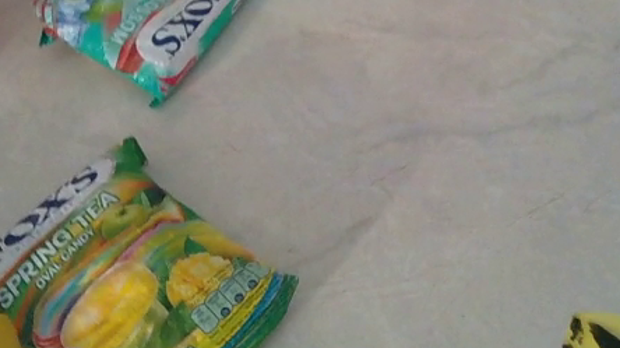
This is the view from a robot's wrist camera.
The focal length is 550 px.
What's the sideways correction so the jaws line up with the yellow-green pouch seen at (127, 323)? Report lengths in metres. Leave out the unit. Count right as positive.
-0.069
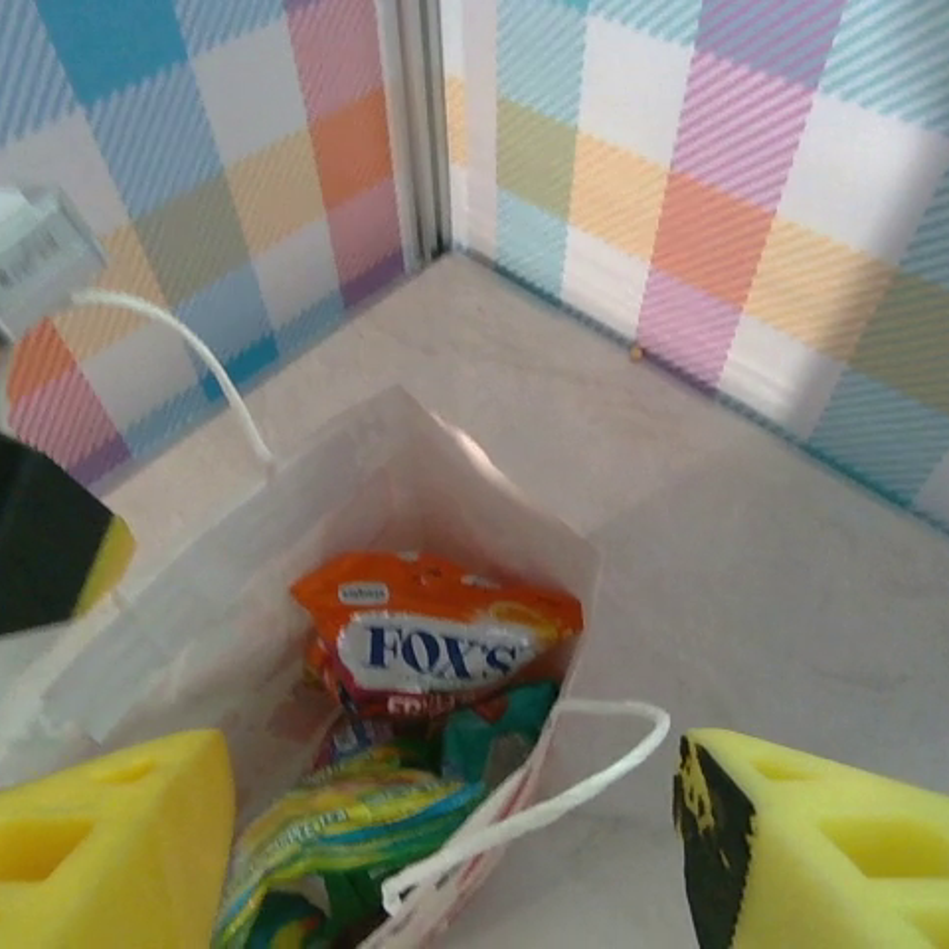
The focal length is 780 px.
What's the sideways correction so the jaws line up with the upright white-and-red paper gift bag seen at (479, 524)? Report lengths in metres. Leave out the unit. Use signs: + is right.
0.016
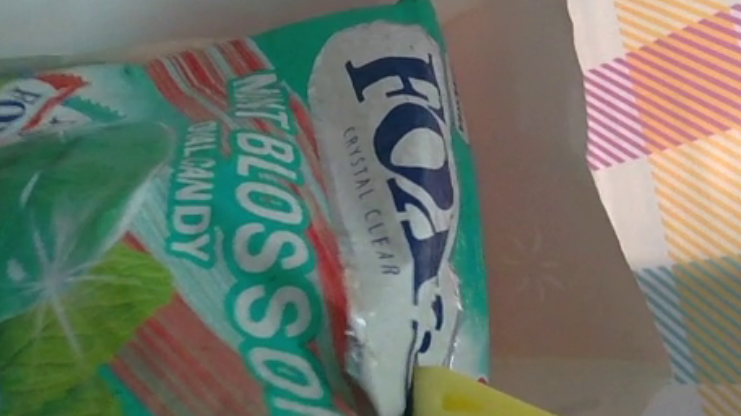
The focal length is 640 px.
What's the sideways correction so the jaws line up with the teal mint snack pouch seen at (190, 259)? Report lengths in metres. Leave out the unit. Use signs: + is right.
-0.023
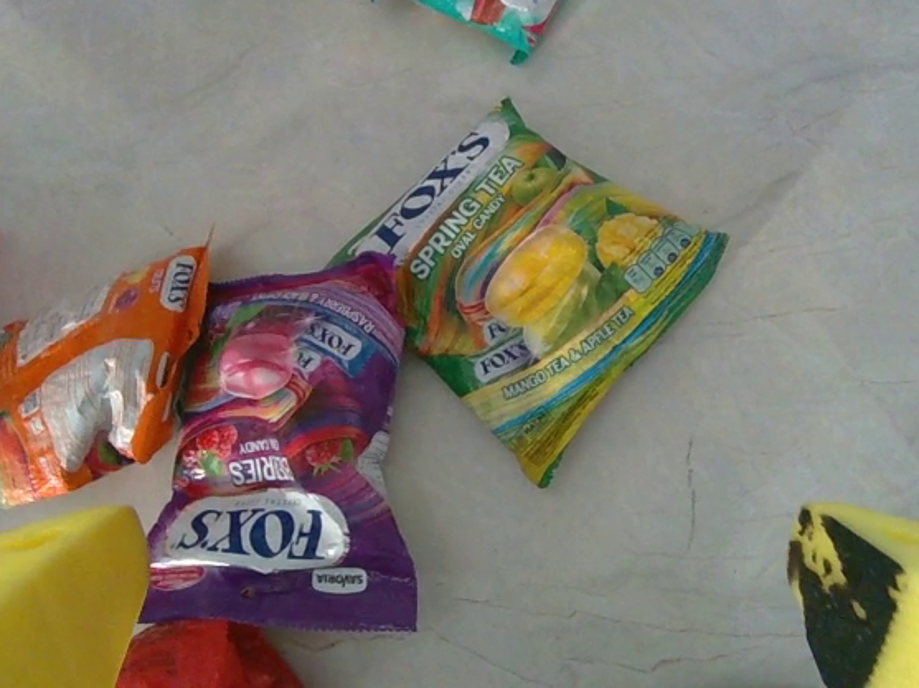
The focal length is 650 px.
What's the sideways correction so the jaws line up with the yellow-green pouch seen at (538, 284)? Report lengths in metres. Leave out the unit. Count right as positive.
0.034
